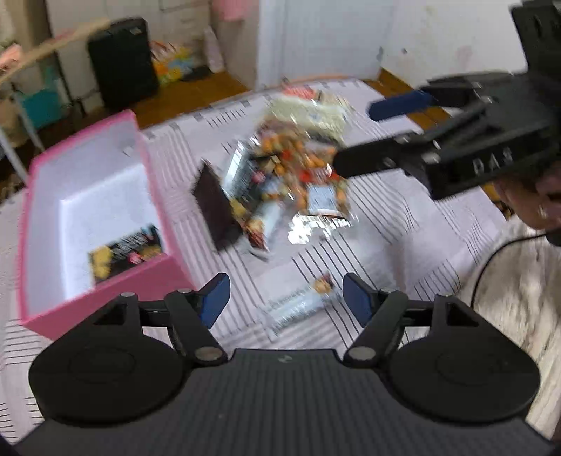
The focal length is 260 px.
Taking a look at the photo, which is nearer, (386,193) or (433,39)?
(386,193)

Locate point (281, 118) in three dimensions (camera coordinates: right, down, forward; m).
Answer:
(-0.004, -0.181, 0.459)

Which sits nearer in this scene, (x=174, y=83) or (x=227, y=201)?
(x=227, y=201)

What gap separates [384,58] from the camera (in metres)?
1.57

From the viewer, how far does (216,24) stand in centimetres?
135.6

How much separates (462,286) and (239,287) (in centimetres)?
32.9

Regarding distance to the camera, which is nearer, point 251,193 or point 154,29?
point 251,193

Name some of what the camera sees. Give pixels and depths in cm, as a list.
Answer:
- single silver packet [302, 309]: 30.0 cm
- pink box [105, 291]: 19.6 cm

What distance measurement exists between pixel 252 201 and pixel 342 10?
4.813 feet

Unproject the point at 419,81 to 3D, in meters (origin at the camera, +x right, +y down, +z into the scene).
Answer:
(0.923, -0.921, 1.439)

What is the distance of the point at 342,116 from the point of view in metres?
0.47

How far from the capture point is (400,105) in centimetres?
17.0

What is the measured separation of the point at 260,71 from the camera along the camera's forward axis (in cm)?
128.7

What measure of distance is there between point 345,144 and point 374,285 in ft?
0.91

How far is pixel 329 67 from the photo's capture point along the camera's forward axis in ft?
4.80

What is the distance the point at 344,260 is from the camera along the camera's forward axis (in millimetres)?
342

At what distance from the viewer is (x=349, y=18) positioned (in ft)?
3.95

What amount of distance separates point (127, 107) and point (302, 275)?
156.6 centimetres
